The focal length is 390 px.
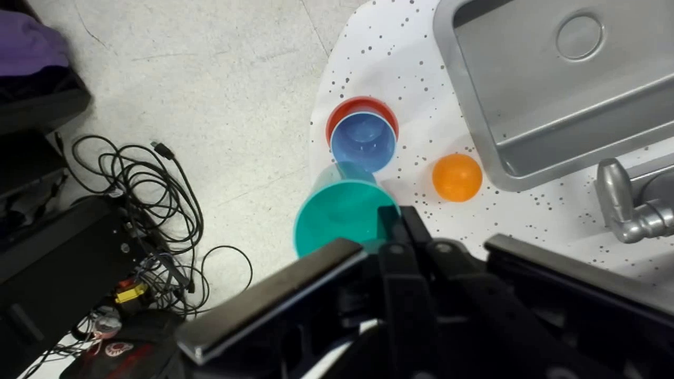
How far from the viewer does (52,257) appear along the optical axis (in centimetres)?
82.4

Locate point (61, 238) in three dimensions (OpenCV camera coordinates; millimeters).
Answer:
(-605, 109, 852)

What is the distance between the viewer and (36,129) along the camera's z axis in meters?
0.918

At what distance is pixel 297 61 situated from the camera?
2.865 feet

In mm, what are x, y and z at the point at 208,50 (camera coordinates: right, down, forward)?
(-293, -319, 884)

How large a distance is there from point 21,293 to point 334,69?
0.810 m

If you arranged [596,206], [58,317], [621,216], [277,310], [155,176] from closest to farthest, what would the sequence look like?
[277,310], [621,216], [596,206], [58,317], [155,176]

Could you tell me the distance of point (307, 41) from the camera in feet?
2.802

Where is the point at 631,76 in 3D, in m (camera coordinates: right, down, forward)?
(0.277, -0.107, 0.364)

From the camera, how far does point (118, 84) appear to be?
94.0 centimetres

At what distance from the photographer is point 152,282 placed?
114.3 cm

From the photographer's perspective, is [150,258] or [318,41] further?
[150,258]

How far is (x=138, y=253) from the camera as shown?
1032 millimetres

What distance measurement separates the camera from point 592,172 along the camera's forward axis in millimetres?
337

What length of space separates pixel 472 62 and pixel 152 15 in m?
0.780

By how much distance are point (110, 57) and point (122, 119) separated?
14.8 cm

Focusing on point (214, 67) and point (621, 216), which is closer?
point (621, 216)

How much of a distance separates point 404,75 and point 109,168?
3.137 ft

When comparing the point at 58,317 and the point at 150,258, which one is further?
the point at 150,258

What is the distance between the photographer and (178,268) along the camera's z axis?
1.135 metres

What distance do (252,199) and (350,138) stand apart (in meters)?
0.757

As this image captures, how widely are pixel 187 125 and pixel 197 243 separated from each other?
1.130ft

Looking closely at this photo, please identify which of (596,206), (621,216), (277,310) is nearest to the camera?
(277,310)
